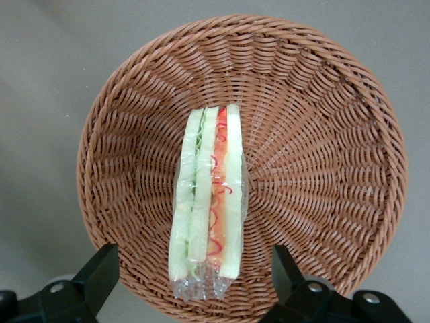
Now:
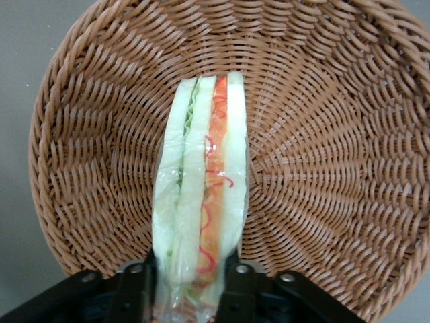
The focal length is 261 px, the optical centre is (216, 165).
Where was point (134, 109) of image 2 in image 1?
[153, 133]
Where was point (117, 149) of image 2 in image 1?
[140, 164]
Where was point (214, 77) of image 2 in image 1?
[217, 108]
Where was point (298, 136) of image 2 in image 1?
[284, 151]
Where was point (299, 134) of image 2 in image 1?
[285, 150]
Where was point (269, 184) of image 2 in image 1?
[262, 189]
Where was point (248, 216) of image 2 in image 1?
[247, 215]
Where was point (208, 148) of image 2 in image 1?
[214, 165]
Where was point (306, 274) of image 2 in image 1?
[296, 261]
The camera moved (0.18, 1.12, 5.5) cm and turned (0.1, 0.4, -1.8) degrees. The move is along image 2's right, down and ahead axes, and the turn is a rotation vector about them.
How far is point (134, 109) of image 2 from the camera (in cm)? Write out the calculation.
Same point in image 1: (153, 133)
Lens distortion: small
Corrected for the turn = (153, 133) rotated by (-0.1, -0.4, 1.8) degrees = (152, 131)
Parallax in y = 131 − 109 = 22 px
Pixels from centre = 131 − 165 = -34 px
Depth = (focal length × move down − pixels from centre × move ahead) / parallax = (261 × 1.12 − (-34) × 5.5) / 22 = (292.32 − (-187)) / 22 = 479.32 / 22 = 21.8 cm
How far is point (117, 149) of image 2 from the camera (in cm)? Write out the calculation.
Same point in image 1: (140, 164)
Lens distortion: small
Corrected for the turn = (140, 164) rotated by (-0.1, -0.4, 1.8) degrees = (138, 162)
Parallax in x = 138 − 117 = 21 px
Pixels from centre = 138 − 216 = -78 px
Depth = (focal length × move right − pixels from centre × move ahead) / parallax = (261 × 0.18 − (-78) × 5.5) / 21 = (46.98 − (-429)) / 21 = 475.98 / 21 = 22.7 cm
